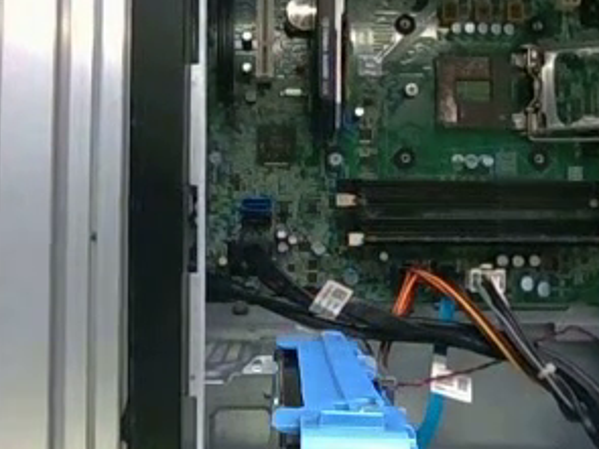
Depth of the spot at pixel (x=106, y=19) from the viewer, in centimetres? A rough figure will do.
About 46 centimetres.
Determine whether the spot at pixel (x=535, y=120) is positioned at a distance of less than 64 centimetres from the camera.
yep
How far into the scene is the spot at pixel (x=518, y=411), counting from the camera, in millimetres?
453 millimetres.
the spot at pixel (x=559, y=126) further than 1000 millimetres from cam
nope
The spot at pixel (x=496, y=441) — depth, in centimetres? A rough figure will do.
45 centimetres.
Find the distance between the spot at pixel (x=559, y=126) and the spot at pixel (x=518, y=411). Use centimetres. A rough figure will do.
Around 16 centimetres.
